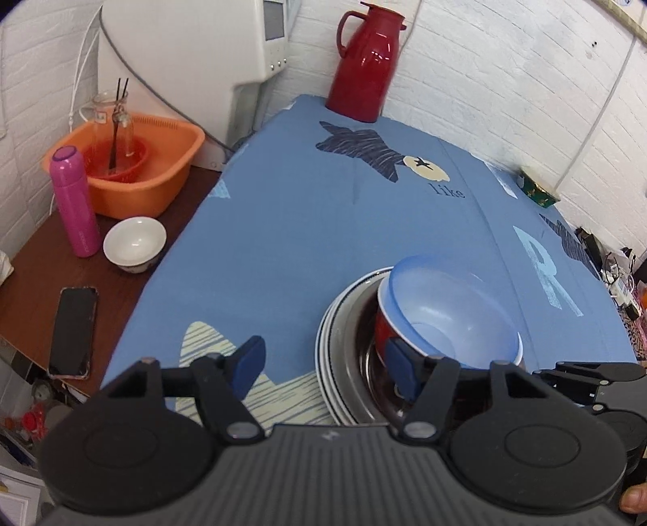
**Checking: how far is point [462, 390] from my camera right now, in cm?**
About 8.8 centimetres

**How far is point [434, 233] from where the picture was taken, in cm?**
About 41.1 centimetres

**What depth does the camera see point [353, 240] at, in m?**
About 0.345 metres

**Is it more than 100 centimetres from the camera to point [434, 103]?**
No

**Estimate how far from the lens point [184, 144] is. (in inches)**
About 22.8 inches

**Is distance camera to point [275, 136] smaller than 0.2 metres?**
No

